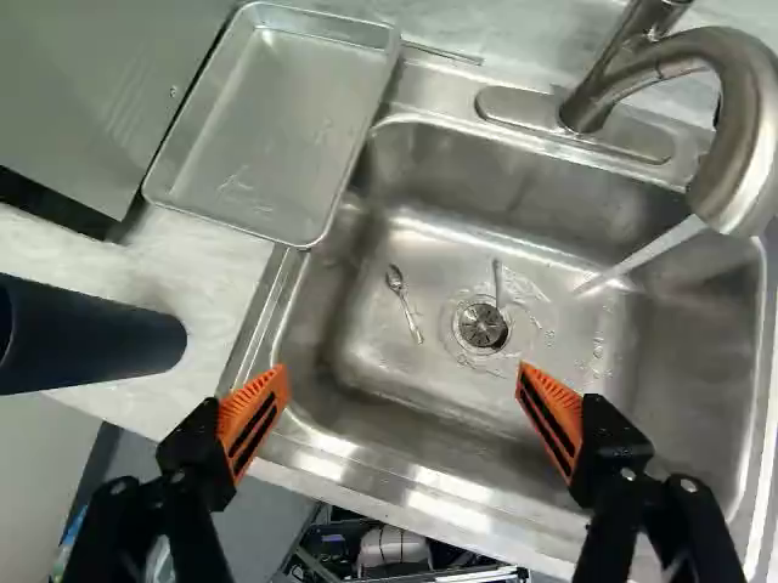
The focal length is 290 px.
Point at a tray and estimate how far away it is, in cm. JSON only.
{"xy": [258, 154], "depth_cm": 37.5}
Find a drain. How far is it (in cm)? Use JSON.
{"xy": [481, 322], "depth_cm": 55.6}
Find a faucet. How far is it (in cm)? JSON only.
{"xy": [727, 169], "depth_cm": 16.3}
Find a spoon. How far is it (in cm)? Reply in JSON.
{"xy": [395, 282], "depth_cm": 55.8}
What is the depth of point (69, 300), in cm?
21.4
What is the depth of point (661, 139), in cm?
36.6
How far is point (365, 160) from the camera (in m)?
0.39
